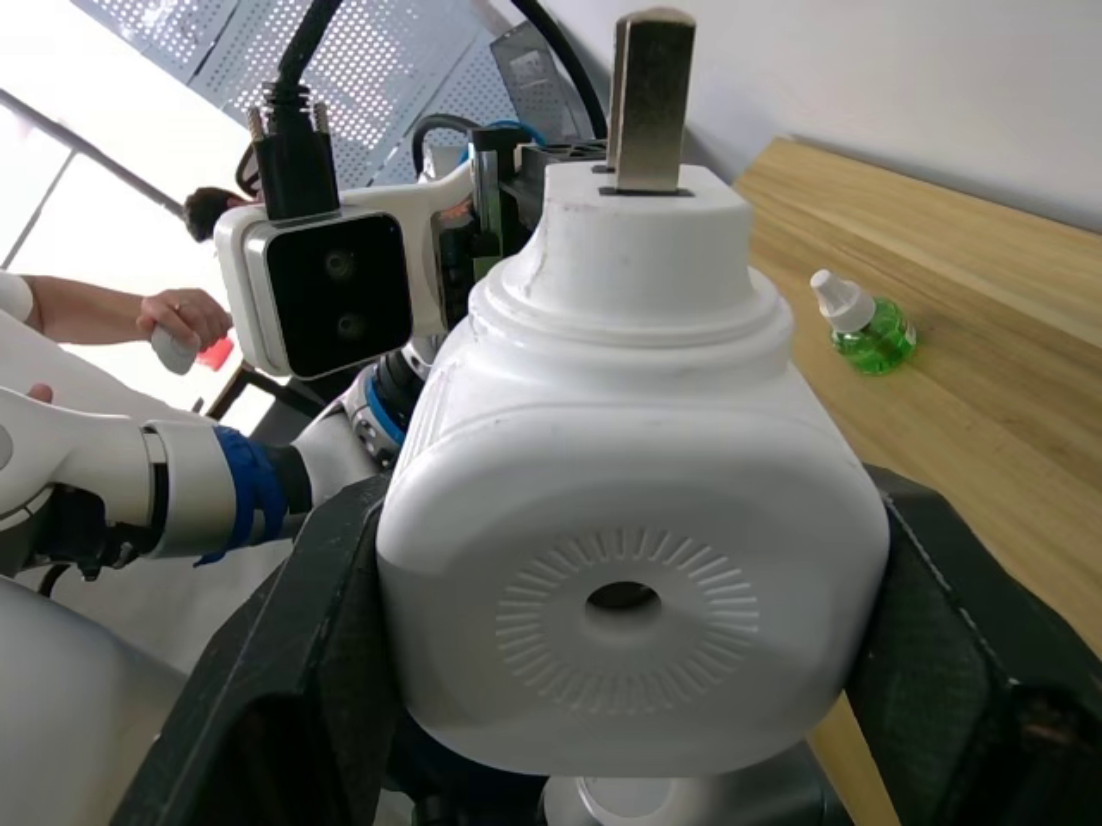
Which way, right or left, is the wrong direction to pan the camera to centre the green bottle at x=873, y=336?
left

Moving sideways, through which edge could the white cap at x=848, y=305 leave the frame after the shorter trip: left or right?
right

